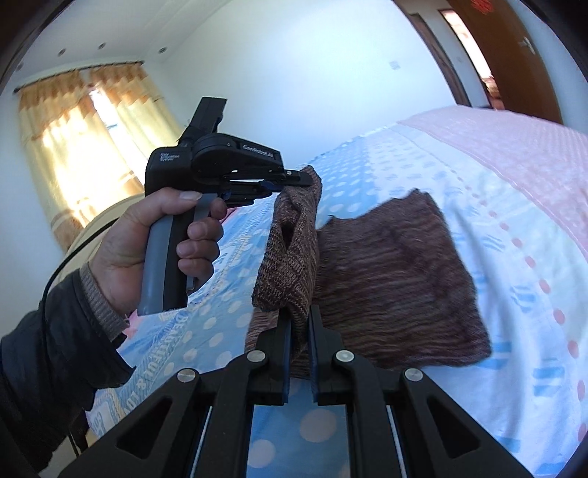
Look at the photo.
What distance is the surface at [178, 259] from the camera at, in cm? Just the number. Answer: 15.7
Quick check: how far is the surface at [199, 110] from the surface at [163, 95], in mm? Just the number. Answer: 2497
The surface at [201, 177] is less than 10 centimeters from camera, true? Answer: no
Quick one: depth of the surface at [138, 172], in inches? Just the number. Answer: 49.7
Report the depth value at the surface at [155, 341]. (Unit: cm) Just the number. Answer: 42.0
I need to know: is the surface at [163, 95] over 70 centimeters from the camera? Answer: yes
